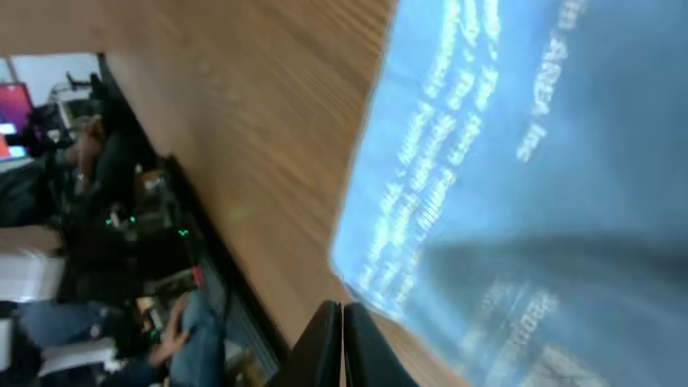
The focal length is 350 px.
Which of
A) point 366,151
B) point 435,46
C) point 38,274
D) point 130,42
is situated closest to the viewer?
point 435,46

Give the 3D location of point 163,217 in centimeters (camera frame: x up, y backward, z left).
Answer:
(-3.4, -45.9, 23.4)

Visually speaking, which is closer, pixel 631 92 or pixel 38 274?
pixel 631 92

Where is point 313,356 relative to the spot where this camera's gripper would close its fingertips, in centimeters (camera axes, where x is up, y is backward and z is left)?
(0.5, 3.2, 0.5)

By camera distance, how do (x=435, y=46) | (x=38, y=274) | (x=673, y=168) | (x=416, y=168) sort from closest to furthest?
(x=673, y=168) → (x=435, y=46) → (x=416, y=168) → (x=38, y=274)

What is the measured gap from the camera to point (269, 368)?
377 millimetres

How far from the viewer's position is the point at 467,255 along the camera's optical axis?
0.532 feet

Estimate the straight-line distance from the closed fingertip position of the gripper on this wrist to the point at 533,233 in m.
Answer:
0.090

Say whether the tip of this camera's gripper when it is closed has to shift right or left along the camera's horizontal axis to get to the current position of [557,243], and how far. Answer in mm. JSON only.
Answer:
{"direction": "right", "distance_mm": 83}

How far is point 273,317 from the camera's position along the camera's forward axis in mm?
375

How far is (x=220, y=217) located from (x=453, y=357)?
1.071 ft

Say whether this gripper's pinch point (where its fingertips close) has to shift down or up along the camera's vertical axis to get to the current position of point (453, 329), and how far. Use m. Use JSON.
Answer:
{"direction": "down", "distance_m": 0.036}

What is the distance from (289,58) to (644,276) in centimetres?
21.9

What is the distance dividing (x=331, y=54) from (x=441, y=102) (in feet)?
0.269

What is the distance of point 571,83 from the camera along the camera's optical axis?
0.381 ft

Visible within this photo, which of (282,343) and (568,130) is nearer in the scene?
(568,130)

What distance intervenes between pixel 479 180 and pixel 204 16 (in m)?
0.302

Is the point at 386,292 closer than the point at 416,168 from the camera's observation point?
No

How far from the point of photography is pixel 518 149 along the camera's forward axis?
0.135 meters

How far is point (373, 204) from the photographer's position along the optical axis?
0.204m

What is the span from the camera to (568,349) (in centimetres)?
14.0

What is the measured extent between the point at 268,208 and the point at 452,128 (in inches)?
8.15

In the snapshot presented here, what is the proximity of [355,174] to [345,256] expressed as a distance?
2.43 inches

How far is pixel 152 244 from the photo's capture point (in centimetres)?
41.6

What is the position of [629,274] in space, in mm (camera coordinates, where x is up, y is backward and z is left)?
(-28, -117, -98)

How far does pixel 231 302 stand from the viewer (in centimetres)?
41.6

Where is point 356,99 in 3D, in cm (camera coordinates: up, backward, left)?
(5.2, -19.8, -0.9)
